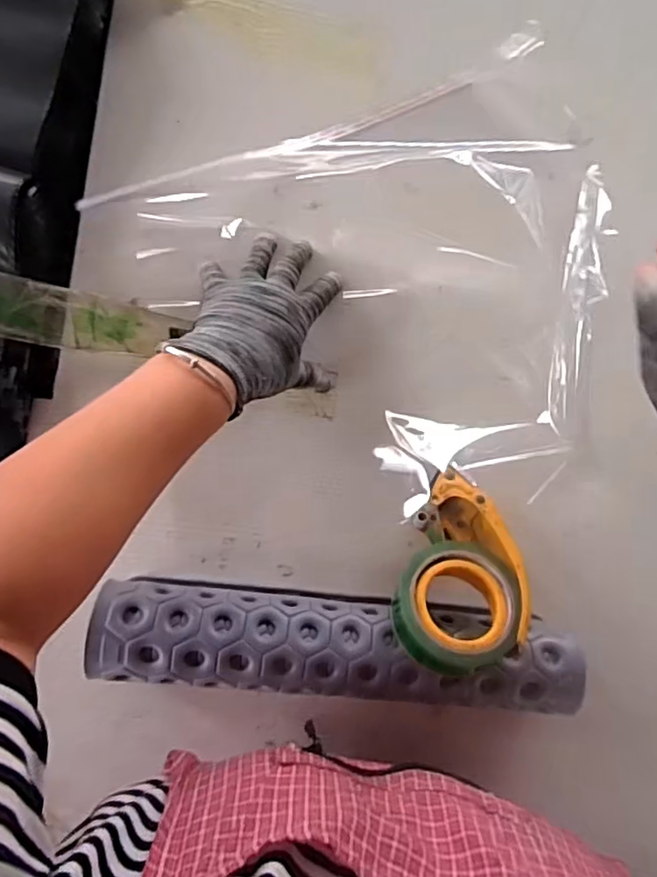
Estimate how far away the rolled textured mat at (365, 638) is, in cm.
48.6
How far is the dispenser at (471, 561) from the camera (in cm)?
47.0
